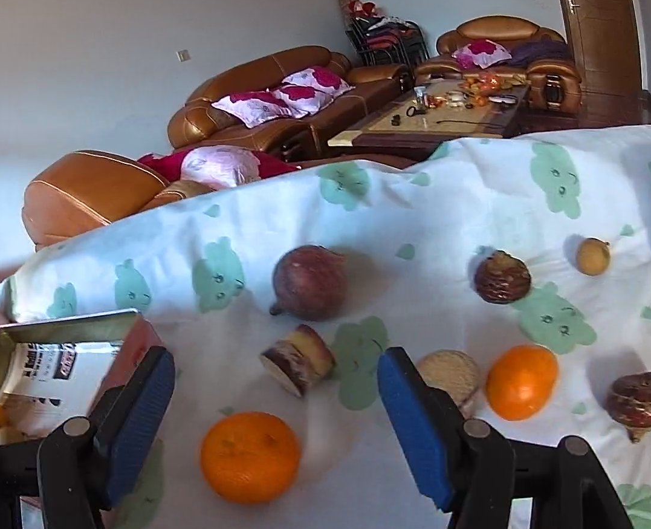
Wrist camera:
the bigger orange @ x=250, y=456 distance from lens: 14.3cm.
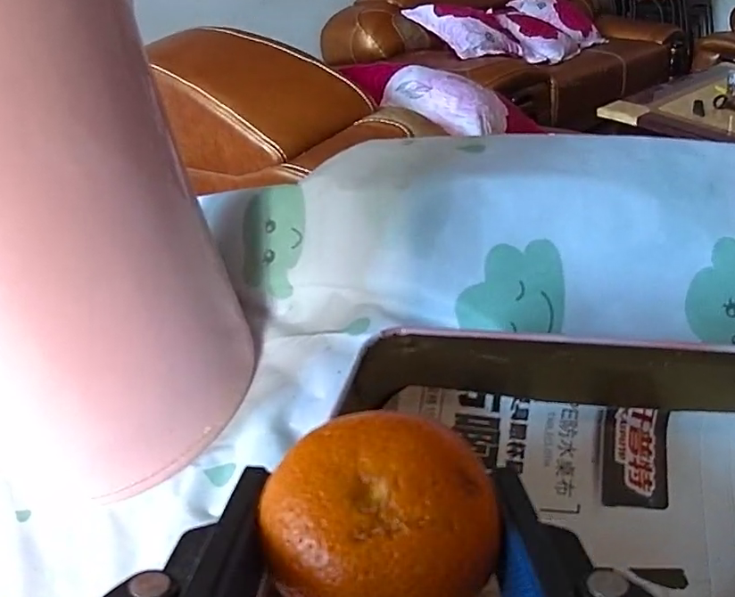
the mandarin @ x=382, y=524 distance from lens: 8.5cm.
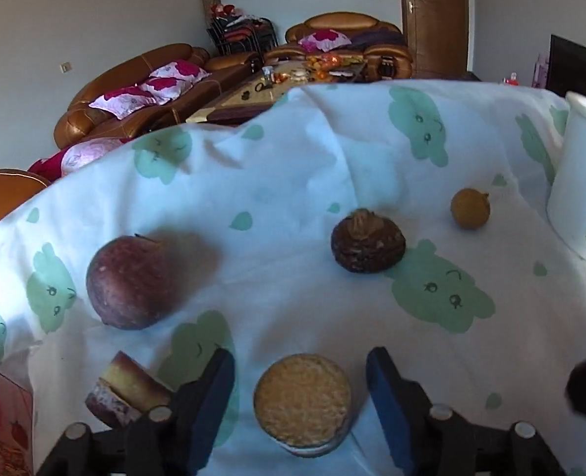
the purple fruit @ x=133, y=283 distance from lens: 12.7cm.
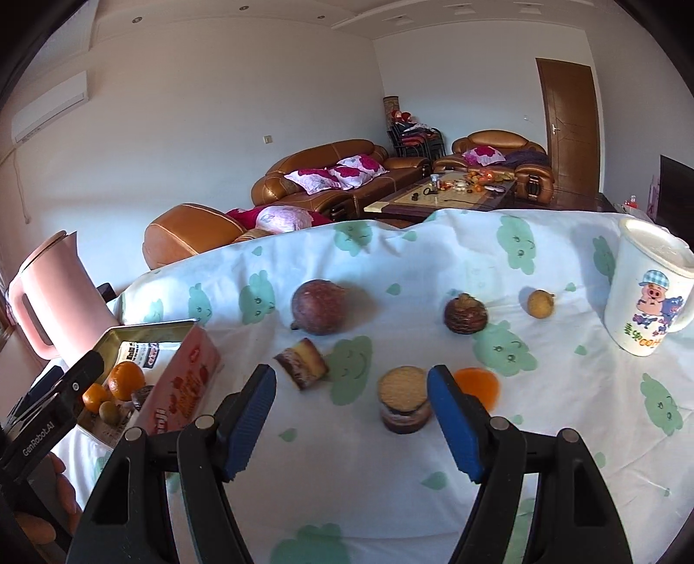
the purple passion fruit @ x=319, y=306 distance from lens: 22.0cm.
